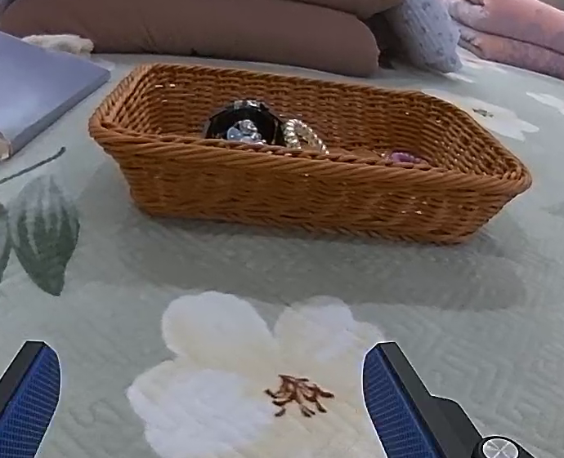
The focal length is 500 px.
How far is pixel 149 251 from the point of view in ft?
0.94

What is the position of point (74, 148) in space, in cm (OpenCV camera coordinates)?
(-17.1, -6.7, 39.2)

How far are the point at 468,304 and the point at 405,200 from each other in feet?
0.25

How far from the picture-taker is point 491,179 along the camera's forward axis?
0.29m

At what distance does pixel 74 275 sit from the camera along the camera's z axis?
0.26 m

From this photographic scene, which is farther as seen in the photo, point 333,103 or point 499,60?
point 499,60

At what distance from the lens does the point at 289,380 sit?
0.719 ft

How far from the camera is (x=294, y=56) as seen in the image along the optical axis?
755 mm

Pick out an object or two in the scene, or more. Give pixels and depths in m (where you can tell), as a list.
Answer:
- pearly bracelet [305, 134]
- purple coil band [405, 157]
- brown wicker basket [307, 191]: 0.301 m

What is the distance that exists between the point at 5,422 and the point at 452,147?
399 millimetres

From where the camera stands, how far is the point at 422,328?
264 mm

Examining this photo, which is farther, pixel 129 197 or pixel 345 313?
pixel 129 197

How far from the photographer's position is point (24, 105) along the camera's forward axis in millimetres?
405

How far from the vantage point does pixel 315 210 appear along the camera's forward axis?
31.6cm

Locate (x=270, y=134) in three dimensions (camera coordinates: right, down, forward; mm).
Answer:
(-8, -65, 346)

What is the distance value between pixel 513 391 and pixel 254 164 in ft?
0.60

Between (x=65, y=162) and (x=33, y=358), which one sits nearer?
(x=33, y=358)

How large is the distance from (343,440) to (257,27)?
0.66 m
